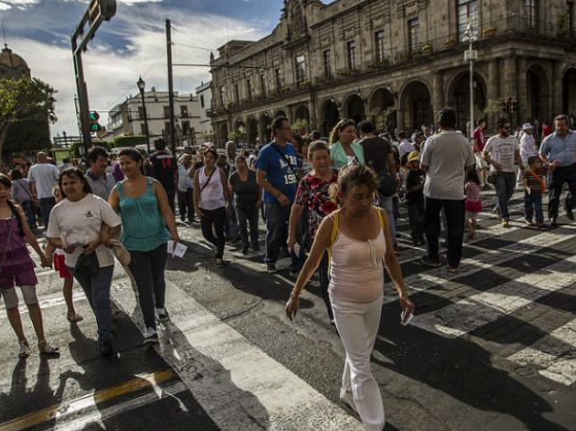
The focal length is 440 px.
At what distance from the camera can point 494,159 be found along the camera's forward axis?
7.89 m

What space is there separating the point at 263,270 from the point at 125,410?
143 inches

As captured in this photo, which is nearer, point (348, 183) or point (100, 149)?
point (348, 183)

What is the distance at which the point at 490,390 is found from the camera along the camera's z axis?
311cm

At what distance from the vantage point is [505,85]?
23136 millimetres

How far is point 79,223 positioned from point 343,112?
32302 millimetres

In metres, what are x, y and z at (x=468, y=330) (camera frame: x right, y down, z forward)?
(1.67, 1.07, 4.03)

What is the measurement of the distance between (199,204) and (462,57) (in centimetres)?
2293

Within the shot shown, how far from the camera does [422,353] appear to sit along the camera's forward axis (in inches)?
145

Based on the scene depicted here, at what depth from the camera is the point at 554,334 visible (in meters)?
3.83

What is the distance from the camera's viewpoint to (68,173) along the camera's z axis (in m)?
4.23

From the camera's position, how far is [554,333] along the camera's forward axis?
12.6ft

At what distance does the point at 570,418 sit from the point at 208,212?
18.5 ft

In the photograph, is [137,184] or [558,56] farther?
[558,56]

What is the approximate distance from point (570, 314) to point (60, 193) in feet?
17.9

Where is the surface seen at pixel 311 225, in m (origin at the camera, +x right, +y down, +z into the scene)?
(0.26, 0.11, 4.76)

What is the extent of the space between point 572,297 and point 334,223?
3329 millimetres

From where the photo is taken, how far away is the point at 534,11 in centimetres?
2433

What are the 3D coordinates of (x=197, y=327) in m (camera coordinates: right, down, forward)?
(-0.97, 1.20, 4.76)

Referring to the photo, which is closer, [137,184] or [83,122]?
[137,184]

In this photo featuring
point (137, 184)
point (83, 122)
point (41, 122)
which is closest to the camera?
point (137, 184)

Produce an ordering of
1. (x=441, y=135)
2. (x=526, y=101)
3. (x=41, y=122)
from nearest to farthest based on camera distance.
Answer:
(x=441, y=135) < (x=526, y=101) < (x=41, y=122)

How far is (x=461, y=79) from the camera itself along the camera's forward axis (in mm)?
27457
